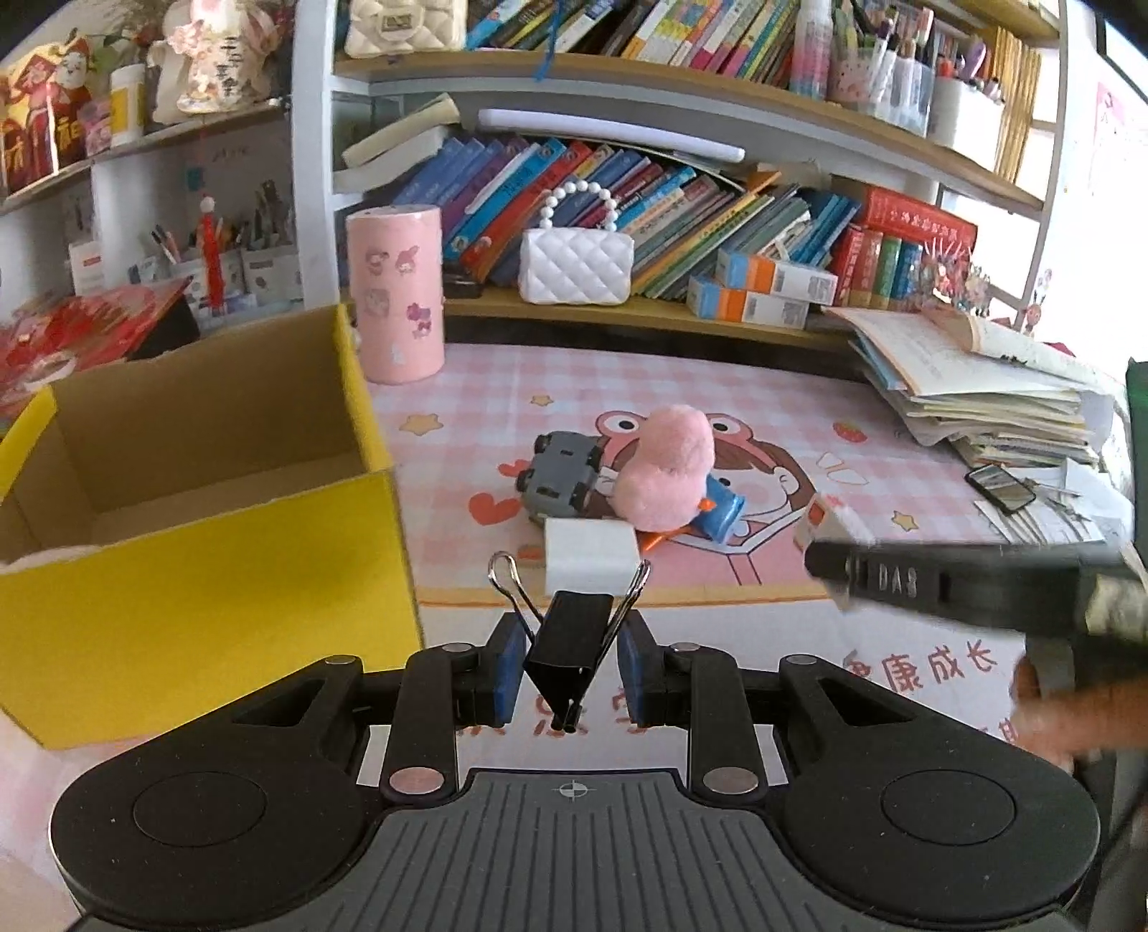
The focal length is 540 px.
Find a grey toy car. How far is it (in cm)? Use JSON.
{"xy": [556, 487], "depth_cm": 31.2}
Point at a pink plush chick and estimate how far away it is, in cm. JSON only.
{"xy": [659, 490], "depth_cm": 30.1}
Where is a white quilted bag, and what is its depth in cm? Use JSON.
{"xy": [564, 267], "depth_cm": 54.5}
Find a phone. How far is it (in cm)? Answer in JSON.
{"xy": [994, 483], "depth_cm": 42.4}
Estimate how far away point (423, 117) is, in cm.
47.3
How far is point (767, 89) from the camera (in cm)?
41.5
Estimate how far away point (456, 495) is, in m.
0.355
